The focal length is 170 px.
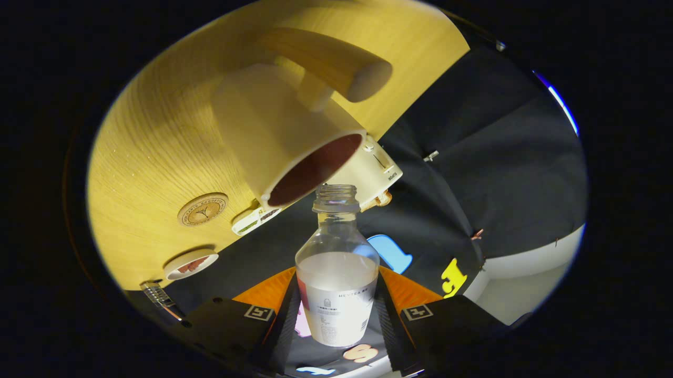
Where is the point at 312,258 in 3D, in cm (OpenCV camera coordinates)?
(-1.8, 4.7, 10.5)

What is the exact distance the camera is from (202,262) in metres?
0.342

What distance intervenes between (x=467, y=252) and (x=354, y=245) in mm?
1426

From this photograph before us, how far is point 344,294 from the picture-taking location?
0.307 feet

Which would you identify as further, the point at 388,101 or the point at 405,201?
the point at 405,201

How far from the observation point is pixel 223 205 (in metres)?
0.245

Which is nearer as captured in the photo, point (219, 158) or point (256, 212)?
point (219, 158)

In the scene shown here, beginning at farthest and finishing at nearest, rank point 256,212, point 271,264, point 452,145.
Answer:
point 452,145 → point 271,264 → point 256,212

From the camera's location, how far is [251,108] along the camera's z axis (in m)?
0.080

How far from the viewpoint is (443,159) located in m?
1.017

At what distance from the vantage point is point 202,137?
0.122m

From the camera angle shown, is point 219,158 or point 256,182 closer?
point 256,182

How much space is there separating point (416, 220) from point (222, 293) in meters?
1.095

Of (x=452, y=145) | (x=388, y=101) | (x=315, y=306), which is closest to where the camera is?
(x=315, y=306)

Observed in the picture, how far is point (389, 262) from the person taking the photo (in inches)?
31.08

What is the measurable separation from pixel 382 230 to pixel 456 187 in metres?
0.714

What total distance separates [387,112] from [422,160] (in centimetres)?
77.6

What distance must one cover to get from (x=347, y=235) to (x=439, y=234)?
1.099m

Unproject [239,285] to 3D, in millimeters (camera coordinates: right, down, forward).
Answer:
(-418, 427, 524)

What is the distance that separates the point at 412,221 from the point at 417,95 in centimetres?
74.8

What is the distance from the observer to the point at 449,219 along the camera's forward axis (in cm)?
104.5

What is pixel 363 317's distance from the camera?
10.5 cm

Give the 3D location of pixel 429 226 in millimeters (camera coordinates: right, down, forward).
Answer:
(554, 216, 959)
